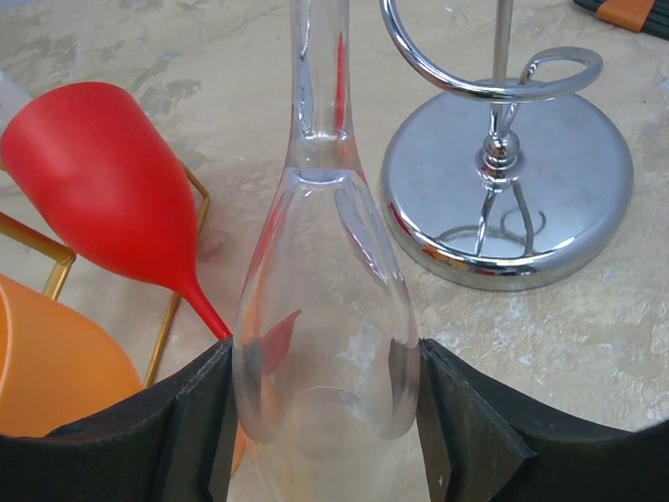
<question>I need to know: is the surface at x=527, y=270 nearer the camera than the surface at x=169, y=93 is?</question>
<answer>Yes</answer>
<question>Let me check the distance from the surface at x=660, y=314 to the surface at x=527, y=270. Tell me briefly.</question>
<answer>My estimate is 7.0 cm.</answer>
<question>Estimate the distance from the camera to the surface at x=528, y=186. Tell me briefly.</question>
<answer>Approximately 26.3 cm.</answer>
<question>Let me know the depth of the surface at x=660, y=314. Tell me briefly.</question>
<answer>It's 23.5 cm away.</answer>
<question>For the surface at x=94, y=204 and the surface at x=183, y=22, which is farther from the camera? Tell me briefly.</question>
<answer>The surface at x=183, y=22.</answer>
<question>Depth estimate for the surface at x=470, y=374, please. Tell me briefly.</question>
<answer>The surface at x=470, y=374 sits about 10.4 cm away.</answer>
